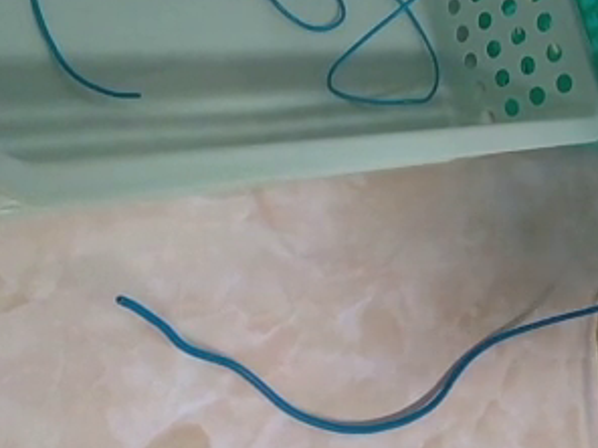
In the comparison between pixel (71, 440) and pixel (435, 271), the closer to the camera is pixel (71, 440).
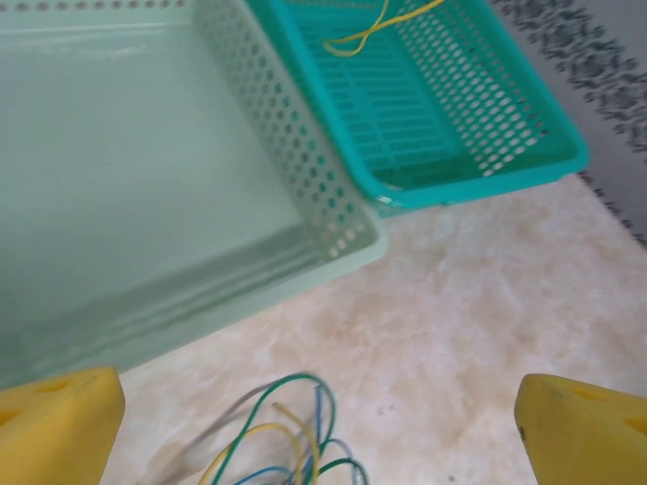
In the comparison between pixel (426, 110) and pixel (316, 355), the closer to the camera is pixel (316, 355).
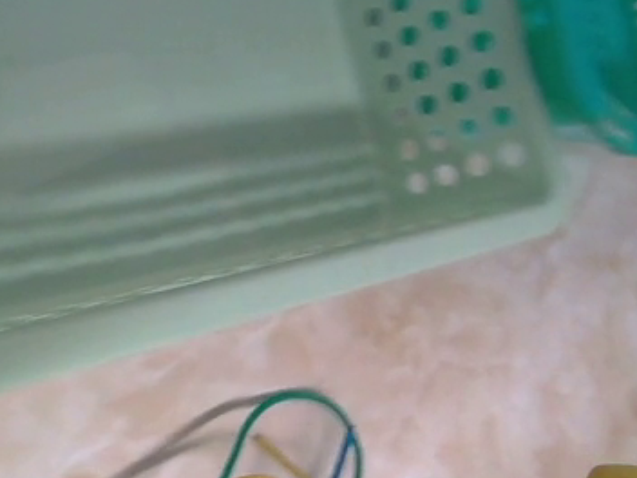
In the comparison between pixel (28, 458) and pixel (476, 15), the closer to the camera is pixel (28, 458).
